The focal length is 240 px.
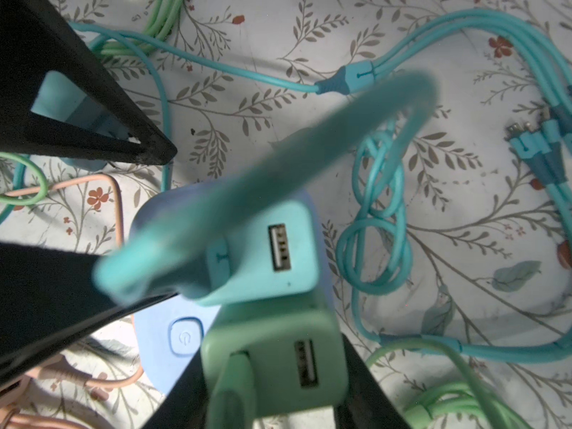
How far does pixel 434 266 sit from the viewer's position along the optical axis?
14.9 cm

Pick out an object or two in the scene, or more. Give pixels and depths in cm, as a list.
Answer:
- green plug (273, 353): 6.7 cm
- teal plug (262, 252): 7.1 cm

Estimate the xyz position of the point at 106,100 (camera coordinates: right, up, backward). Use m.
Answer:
(-0.077, 0.046, -0.100)

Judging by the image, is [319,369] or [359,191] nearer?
[319,369]

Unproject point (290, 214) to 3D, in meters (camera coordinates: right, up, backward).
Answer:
(0.001, 0.000, -0.071)

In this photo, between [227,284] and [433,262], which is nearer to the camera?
[227,284]

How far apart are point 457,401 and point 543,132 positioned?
6.04 inches

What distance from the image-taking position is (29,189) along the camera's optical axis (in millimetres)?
148

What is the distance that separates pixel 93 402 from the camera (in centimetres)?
14.2

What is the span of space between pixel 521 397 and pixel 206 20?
0.289 meters

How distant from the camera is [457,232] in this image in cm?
15.0

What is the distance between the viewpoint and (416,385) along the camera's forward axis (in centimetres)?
14.4

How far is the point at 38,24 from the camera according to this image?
0.074 m

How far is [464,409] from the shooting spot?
13.3 cm

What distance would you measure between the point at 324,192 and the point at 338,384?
0.101 m

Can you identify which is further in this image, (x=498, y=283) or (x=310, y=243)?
(x=498, y=283)

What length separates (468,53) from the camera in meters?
0.157

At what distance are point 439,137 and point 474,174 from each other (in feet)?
0.098
